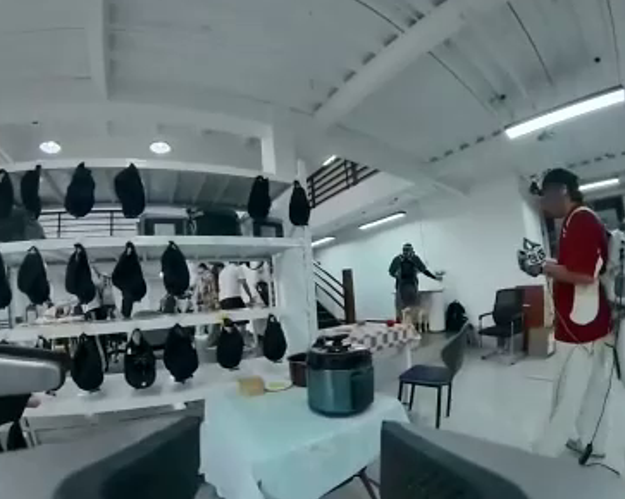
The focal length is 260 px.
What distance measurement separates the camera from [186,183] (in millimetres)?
1568

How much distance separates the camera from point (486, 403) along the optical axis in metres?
1.90

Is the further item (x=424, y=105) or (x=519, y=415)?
(x=424, y=105)

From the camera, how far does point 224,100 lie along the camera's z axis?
2.13 meters

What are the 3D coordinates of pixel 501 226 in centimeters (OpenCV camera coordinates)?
(314.3, -48.6, 392.3)

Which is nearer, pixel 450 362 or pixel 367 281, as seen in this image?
pixel 450 362

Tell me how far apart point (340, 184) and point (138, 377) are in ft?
16.93

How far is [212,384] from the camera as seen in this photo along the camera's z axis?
120.6 cm

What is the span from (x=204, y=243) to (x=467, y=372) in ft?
10.80

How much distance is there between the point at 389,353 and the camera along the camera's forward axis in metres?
2.02

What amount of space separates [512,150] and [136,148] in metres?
4.97

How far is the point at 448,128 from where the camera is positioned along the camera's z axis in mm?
2901

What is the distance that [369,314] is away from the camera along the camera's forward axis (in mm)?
5812

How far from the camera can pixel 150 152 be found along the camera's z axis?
303.9cm

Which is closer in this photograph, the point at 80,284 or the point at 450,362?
the point at 80,284

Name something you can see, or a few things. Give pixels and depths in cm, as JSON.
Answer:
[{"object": "cooker", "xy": [341, 381], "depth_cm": 79.2}]

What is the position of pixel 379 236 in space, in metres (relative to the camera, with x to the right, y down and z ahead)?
(1.494, -0.307, 5.803)

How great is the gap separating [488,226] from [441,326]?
1903 millimetres
